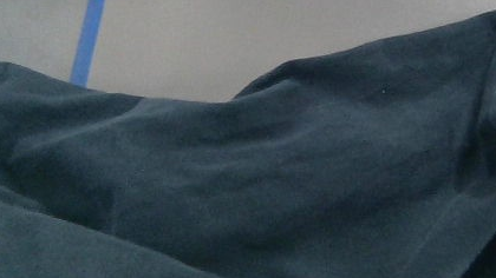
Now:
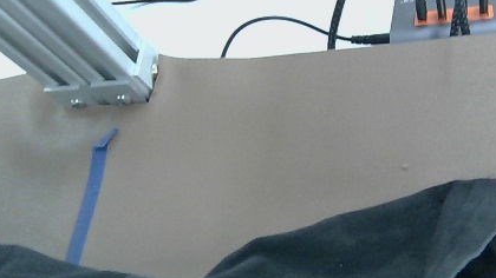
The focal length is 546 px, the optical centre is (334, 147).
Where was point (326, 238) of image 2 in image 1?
[368, 63]
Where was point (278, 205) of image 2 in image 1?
[310, 29]
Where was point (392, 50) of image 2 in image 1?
out of view
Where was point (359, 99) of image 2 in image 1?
out of view
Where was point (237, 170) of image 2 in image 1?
out of view
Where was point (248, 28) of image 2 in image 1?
out of view
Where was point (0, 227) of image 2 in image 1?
out of view
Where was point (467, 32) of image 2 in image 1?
out of view
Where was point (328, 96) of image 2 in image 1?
out of view
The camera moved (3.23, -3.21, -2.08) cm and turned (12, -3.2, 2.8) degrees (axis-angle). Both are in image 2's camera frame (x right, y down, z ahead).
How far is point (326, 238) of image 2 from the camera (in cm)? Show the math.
Same point in image 1: (368, 63)
Lens distortion: small
With the camera's turn undone = (368, 63) rotated by (-12, 3.2, -2.8) degrees = (397, 176)
Shift in x = 397 − 326 = 71 px
Pixels from centre = 397 − 334 = 63 px
Depth = (focal length × move right − pixels from centre × move ahead) ÷ shift = (546 × 3.23 − 63 × (-2.08)) ÷ 71 = (1763.58 − (-131.04)) ÷ 71 = 1894.62 ÷ 71 = 26.7 cm
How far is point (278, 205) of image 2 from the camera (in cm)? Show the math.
Same point in image 1: (310, 29)
Lens distortion: small
With the camera's turn undone = (310, 29) rotated by (-12, 3.2, -2.8) degrees = (338, 146)
Shift in x = 338 − 278 = 60 px
Pixels from centre = 338 − 334 = 4 px
Depth = (focal length × move right − pixels from centre × move ahead) ÷ shift = (546 × 3.23 − 4 × (-2.08)) ÷ 60 = (1763.58 − (-8.32)) ÷ 60 = 1771.9 ÷ 60 = 29.5 cm
